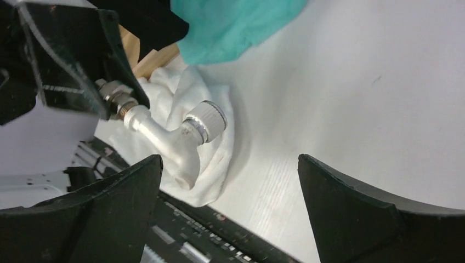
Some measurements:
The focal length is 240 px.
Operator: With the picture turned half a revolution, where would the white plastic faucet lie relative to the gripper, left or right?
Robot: Right
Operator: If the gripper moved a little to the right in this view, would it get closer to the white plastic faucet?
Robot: No
